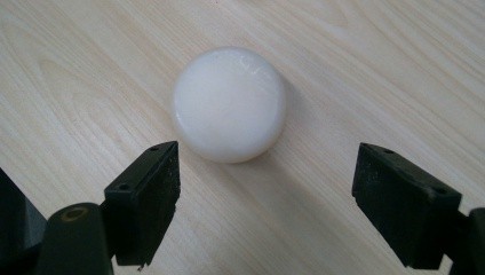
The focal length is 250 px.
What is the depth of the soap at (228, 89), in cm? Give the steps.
Real size: about 6.4 cm
Opposite edges: (228, 47), (228, 163)
Size in pixels = 163 - 47 = 116 px
Depth = focal length * real size / size in pixels = 250 * 6.4 / 116 = 13.8 cm
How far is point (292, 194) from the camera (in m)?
0.158
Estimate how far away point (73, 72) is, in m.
0.176
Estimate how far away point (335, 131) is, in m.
0.163
